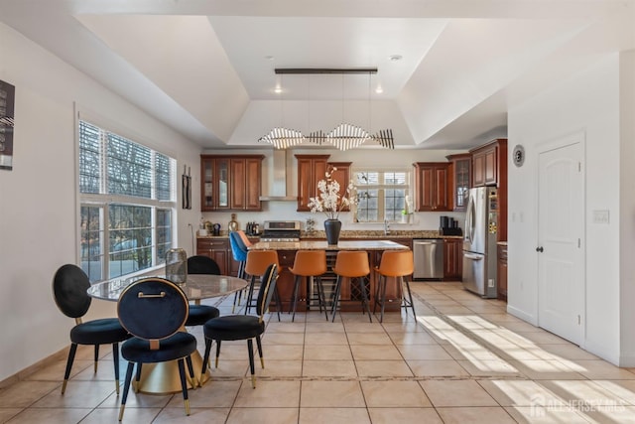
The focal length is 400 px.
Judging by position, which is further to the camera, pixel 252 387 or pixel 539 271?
pixel 539 271

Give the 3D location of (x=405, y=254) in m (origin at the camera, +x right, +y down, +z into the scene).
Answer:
(1.08, 0.52, 4.88)

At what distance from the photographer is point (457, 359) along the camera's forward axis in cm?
360

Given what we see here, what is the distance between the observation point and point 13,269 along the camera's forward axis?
3090mm

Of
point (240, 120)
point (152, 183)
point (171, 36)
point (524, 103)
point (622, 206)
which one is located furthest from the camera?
point (240, 120)

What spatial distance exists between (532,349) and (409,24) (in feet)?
11.7

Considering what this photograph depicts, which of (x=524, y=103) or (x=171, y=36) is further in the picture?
(x=524, y=103)

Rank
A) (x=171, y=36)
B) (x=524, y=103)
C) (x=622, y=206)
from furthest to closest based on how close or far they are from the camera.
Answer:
(x=524, y=103) → (x=171, y=36) → (x=622, y=206)

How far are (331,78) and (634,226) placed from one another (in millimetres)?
4243

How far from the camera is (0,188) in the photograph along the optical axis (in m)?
2.96

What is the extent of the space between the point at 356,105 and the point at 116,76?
14.4ft

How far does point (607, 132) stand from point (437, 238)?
451cm

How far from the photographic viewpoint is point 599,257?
3.65m

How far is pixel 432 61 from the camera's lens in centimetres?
502

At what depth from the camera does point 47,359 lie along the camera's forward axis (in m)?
3.42

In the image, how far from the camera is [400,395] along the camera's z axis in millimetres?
2889

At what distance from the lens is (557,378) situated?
10.5 feet

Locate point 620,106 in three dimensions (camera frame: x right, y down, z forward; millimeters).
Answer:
(2607, -905, 3418)

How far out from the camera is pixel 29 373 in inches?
126

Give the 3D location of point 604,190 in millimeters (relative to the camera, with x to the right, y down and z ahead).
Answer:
(2596, -197, 3592)

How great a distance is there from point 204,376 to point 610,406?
2.92 meters

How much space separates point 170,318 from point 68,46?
251 centimetres

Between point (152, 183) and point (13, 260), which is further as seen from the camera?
point (152, 183)
